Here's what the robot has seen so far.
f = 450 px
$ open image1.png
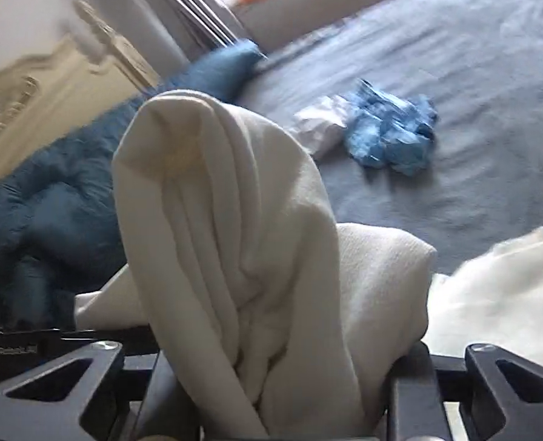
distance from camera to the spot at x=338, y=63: 133.7 centimeters
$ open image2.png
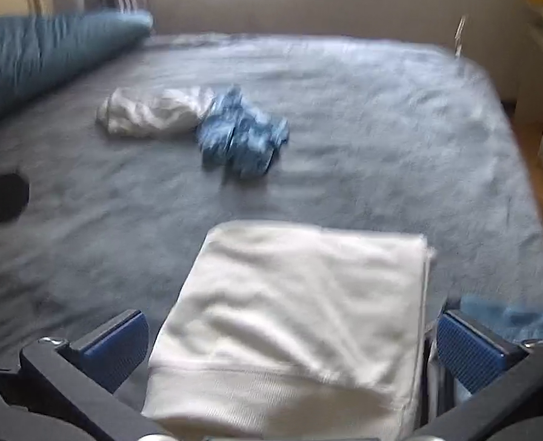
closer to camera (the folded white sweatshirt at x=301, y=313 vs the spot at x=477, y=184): The folded white sweatshirt at x=301, y=313
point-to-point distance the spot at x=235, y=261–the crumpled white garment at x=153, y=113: 79.5 centimeters
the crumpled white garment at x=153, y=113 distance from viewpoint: 115.6 centimeters
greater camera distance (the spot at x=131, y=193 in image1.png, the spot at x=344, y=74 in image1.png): The spot at x=344, y=74 in image1.png
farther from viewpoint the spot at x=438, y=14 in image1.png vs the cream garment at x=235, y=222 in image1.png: The spot at x=438, y=14 in image1.png
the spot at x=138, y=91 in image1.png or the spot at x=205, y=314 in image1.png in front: The spot at x=205, y=314 in image1.png
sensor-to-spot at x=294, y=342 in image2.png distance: 37.2 centimeters
